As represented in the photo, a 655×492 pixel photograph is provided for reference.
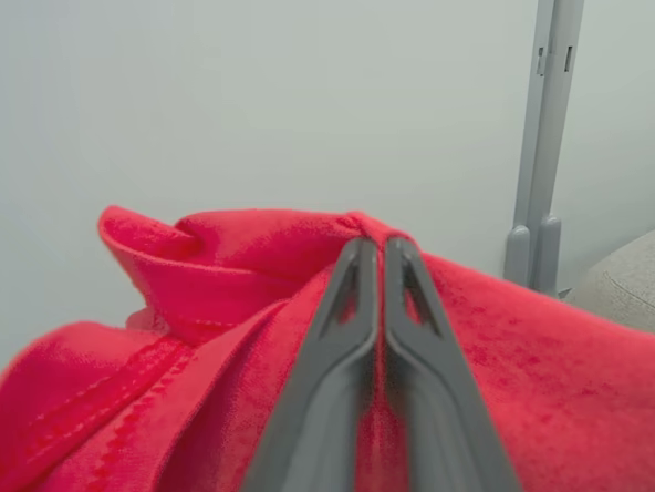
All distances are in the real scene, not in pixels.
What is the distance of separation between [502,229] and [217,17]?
0.51 meters

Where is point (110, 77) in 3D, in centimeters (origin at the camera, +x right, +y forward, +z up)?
(-19.0, 47.7, 14.9)

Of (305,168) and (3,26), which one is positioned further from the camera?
(305,168)

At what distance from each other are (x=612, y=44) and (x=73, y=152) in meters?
0.71

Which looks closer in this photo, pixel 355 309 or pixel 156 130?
pixel 355 309

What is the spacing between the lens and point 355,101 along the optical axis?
0.60m

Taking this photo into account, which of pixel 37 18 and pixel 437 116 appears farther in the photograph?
pixel 437 116

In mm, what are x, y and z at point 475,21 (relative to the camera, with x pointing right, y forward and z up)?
(176, 621, 267)

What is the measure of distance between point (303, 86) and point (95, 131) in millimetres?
206

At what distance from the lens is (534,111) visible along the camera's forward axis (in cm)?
72.4

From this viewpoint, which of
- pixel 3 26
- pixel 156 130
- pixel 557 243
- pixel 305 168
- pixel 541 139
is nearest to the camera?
pixel 3 26

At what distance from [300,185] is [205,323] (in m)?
0.50

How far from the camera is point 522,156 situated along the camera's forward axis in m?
0.75

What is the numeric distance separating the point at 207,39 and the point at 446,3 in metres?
0.28

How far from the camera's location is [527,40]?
0.67 metres

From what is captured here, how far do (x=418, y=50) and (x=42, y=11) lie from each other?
1.231 feet

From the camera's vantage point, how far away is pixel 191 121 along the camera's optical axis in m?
0.53

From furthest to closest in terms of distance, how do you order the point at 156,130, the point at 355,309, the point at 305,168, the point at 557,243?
the point at 557,243 > the point at 305,168 > the point at 156,130 > the point at 355,309

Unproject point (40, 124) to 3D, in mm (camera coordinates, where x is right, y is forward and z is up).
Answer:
(-246, 471, 105)

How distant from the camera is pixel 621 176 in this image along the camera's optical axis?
86.6cm

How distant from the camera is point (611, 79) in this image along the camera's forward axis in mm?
760

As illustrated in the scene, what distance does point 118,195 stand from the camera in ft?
1.72

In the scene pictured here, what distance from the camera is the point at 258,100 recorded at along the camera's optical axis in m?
0.55
